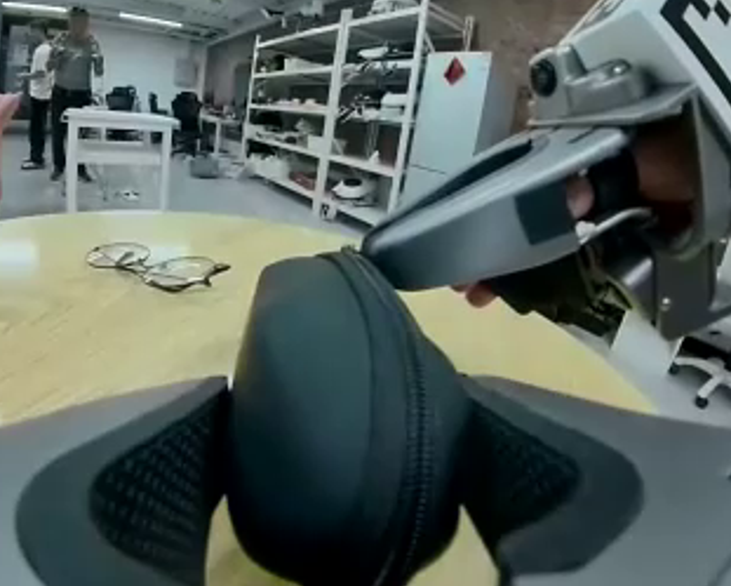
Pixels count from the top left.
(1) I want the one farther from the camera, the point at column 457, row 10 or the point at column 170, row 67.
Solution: point at column 170, row 67
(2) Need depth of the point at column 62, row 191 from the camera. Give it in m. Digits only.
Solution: 2.54
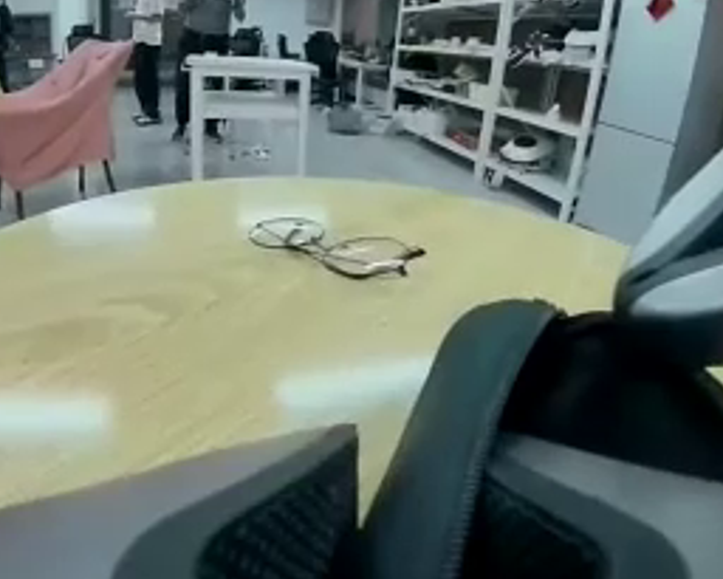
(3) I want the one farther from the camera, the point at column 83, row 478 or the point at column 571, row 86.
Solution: point at column 571, row 86
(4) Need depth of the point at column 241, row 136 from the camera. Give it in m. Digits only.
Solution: 3.73
